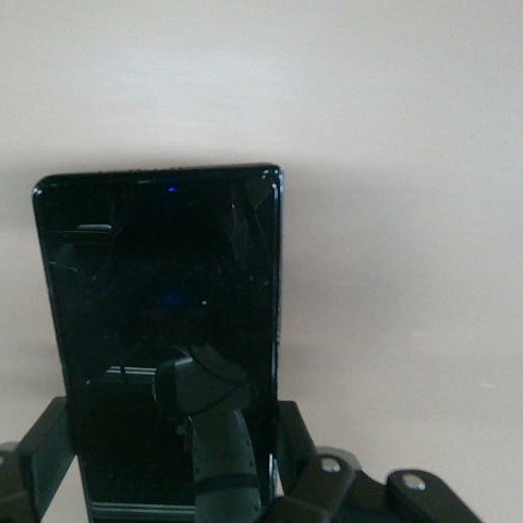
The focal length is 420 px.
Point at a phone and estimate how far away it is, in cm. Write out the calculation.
Pixel: (163, 258)
Opposite edges: (58, 346), (277, 341)
Size in the image = √((277 − 58)² + (346 − 341)²) = 219 px
Real size ≈ 7.1 cm
Distance = focal length × real size ÷ size in the image = 420 × 7.1 ÷ 219 = 13.6 cm
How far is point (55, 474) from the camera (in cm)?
13.6
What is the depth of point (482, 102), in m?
0.168
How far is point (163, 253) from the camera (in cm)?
12.7
